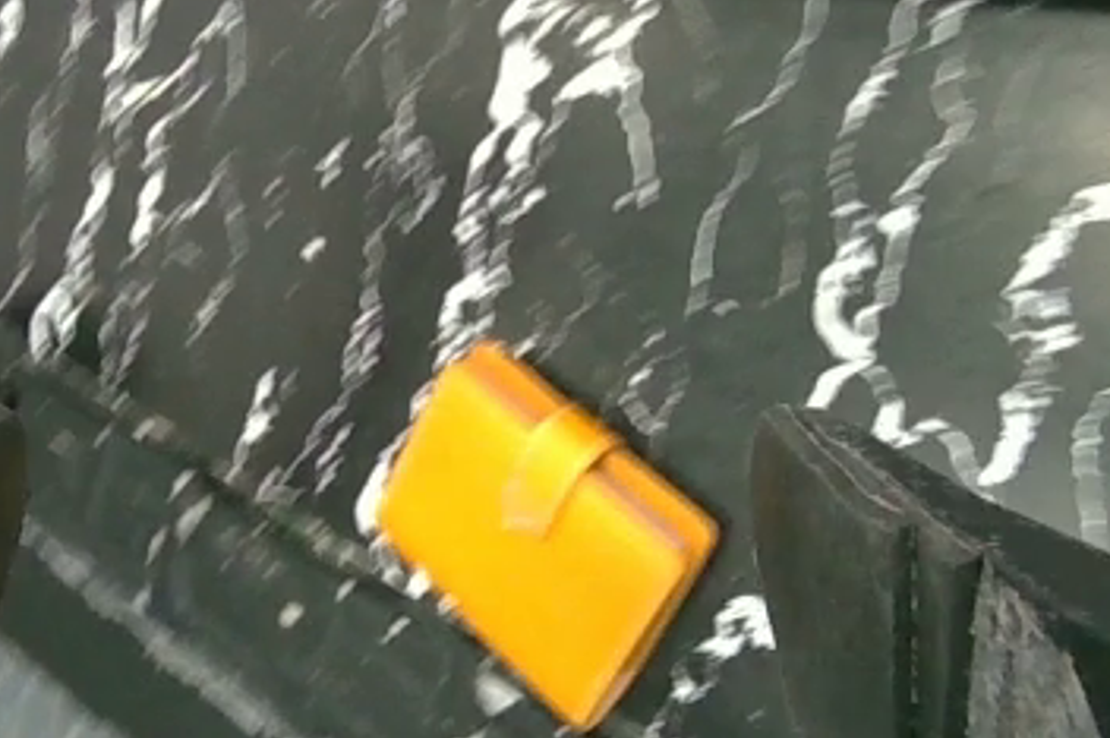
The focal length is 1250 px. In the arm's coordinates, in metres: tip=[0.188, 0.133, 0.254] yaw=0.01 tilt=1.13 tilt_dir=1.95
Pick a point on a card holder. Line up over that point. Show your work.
Card holder: at (547, 531)
Going straight down, the gripper lands at: (924, 429)
Gap right in the picture ≈ -0.107 m
Gap up in the picture ≈ -0.030 m
Picture right, in the arm's axes = (cos(yaw), sin(yaw)) = (cos(0.01), sin(0.01)) = (1.000, 0.010)
Picture up, in the arm's axes = (-sin(yaw), cos(yaw)) = (-0.010, 1.000)
Move = gap right · picture right + gap up · picture up = -0.107 · (1.000, 0.010) + (-0.030) · (-0.010, 1.000) = (-0.107, -0.031) m
Target = tip + move = (0.188, 0.133) + (-0.107, -0.031) = (0.081, 0.102) m
Length of the move = √((-0.107)² + (-0.031)²) = 0.111 m
Lined up to begin with (within 0.02 m)? 0.111 ≥ 0.02, so no
